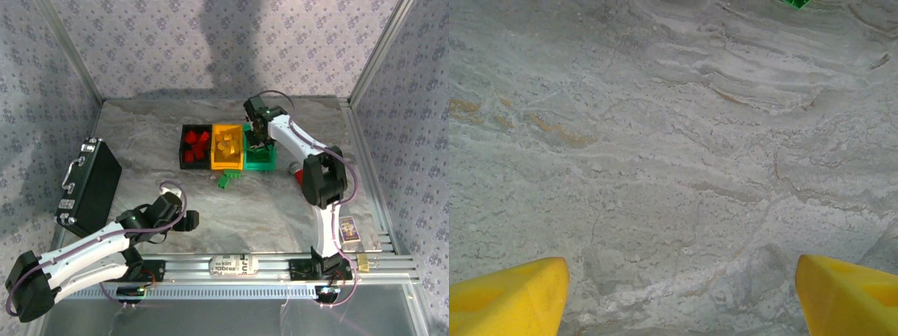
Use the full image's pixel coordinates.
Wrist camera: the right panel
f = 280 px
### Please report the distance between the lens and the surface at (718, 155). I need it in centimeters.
Approx. 16.3 cm

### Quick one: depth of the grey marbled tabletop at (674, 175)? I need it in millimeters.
Approx. 154 mm

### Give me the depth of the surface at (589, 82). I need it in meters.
Approx. 0.143 m

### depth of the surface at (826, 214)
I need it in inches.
Approx. 7.3 in

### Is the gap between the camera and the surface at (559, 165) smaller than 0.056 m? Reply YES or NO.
NO

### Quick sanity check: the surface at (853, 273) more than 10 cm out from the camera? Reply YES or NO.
NO

